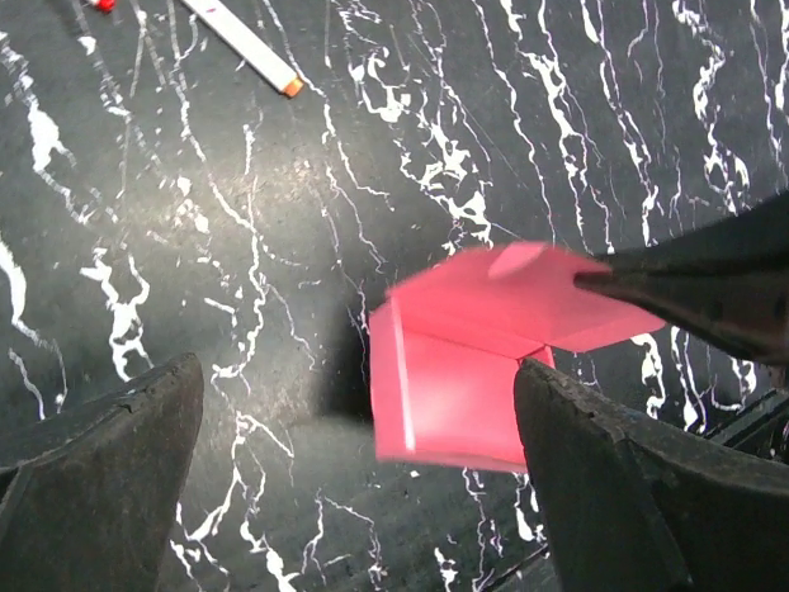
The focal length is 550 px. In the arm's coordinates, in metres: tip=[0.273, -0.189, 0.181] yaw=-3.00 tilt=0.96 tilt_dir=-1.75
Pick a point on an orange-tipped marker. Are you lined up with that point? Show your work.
Orange-tipped marker: at (275, 71)
Spot straight below the gripper: (238, 329)
Gap right in the picture ≈ 0.018 m
Gap up in the picture ≈ 0.142 m
Picture right, in the arm's axes = (cos(yaw), sin(yaw)) = (cos(-3.00), sin(-3.00)) = (-0.990, -0.141)
Picture up, in the arm's axes = (-sin(yaw), cos(yaw)) = (0.141, -0.990)
Move = gap right × picture right + gap up × picture up = 0.018 × (-0.990, -0.141) + 0.142 × (0.141, -0.990) = (0.002, -0.143) m
Target = tip + move = (0.273, -0.189) + (0.002, -0.143) = (0.275, -0.332) m
Distance to move = √(0.002² + (-0.143)²) = 0.143 m
Lined up (within 0.02 m)? 0.143 ≥ 0.02, so no
